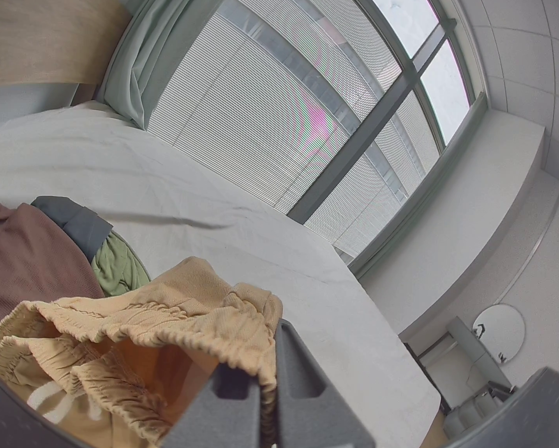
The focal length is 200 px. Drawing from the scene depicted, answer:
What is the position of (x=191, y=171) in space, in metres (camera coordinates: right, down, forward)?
(-0.417, -0.246, 0.881)

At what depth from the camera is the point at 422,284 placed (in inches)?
66.60

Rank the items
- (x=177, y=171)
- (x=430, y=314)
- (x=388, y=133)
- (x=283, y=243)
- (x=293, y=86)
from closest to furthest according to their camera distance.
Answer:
(x=177, y=171)
(x=283, y=243)
(x=293, y=86)
(x=388, y=133)
(x=430, y=314)

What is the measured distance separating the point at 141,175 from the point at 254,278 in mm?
482

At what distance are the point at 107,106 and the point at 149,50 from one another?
0.348 metres

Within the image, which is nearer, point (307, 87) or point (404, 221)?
point (307, 87)

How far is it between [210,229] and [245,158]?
31.21 inches

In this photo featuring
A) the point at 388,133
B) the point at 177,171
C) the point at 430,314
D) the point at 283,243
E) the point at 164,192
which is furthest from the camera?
the point at 430,314

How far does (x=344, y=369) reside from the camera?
1.613ft

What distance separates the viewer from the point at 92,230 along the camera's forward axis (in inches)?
9.87

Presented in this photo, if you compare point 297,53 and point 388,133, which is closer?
point 297,53

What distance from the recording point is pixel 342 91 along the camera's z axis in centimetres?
126.1

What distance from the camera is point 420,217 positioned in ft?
6.335

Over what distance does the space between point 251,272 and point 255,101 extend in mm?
1014

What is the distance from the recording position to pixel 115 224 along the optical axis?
1.134 feet

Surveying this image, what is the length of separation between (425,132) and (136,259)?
2.390 meters

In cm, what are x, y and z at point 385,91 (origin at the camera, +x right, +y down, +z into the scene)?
(90.2, -108.2, 138.2)

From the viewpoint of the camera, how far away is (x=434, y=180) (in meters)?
1.809

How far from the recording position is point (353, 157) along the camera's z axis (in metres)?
1.461

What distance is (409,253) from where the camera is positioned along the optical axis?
6.215 feet

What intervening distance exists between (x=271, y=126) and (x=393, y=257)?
179.1 cm

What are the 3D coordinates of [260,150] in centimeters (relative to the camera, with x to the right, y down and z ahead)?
(-12.5, -48.7, 127.4)
